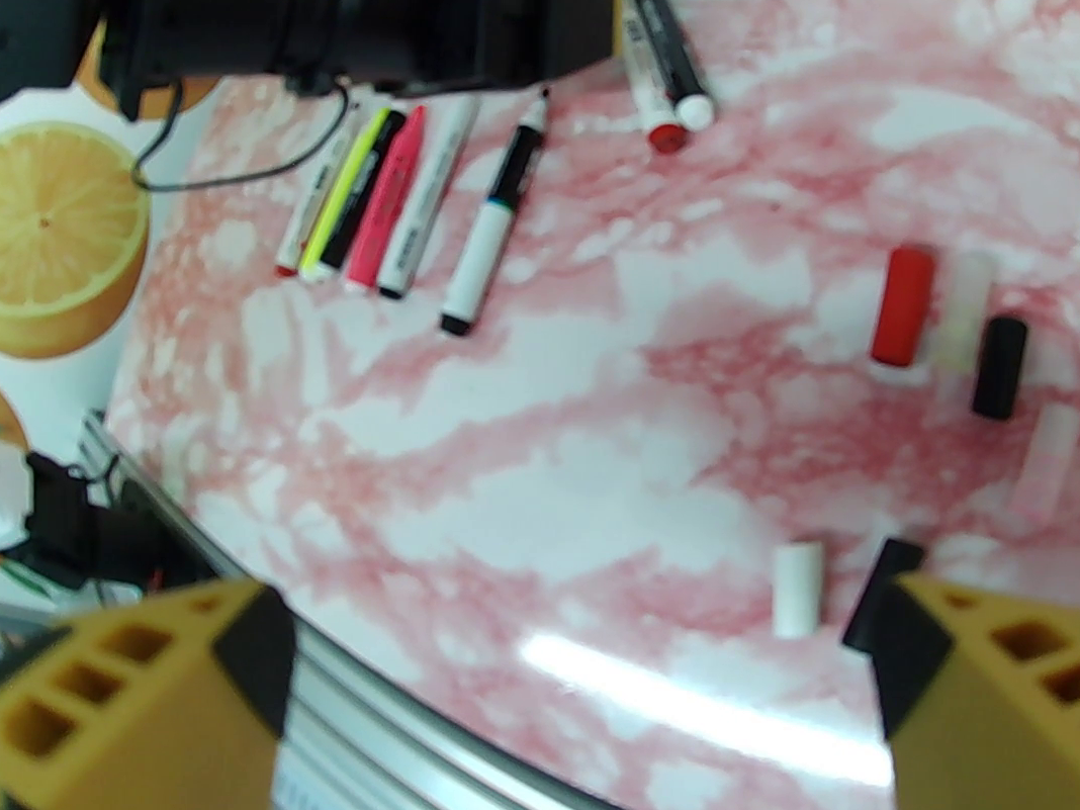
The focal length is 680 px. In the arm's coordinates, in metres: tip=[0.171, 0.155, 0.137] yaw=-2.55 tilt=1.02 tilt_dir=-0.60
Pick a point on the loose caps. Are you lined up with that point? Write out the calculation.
Loose caps: pixel (901, 307)
Going straight down, the gripper lands at: (800, 605)
Gap right in the image ≈ 0.044 m
Gap up in the image ≈ 0.089 m
Image right, in the arm's axes = (cos(yaw), sin(yaw)) = (cos(-2.55), sin(-2.55)) = (-0.830, -0.558)
Image up, in the arm's axes = (-sin(yaw), cos(yaw)) = (0.558, -0.830)
Move = gap right * image right + gap up * image up = 0.044 * (-0.830, -0.558) + 0.089 * (0.558, -0.830) = (0.013, -0.098) m
New position = tip + move = (0.171, 0.155) + (0.013, -0.098) = (0.184, 0.057) m
Distance to move = sqrt(0.013^2 + (-0.098)^2) = 0.099 m
Lined up (within 0.02 m)? 0.099 >= 0.02, so no
